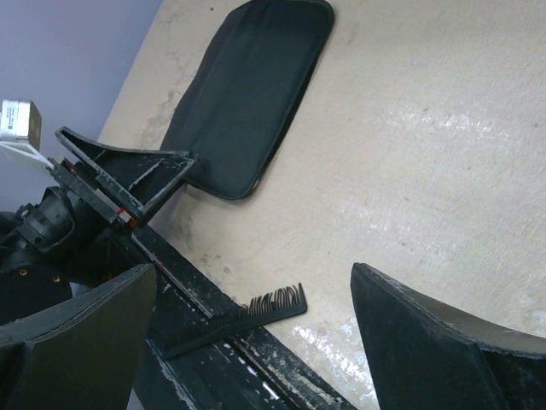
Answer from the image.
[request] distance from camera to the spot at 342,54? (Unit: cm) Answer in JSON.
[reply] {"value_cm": 33.7}
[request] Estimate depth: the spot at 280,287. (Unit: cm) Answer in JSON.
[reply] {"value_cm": 30.4}
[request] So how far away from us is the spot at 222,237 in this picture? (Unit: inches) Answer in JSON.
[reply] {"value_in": 14.4}
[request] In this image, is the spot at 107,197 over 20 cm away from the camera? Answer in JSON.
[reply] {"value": true}
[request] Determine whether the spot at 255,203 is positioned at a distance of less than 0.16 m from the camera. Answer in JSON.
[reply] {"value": false}
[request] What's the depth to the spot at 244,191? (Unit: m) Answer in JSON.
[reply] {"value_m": 0.343}
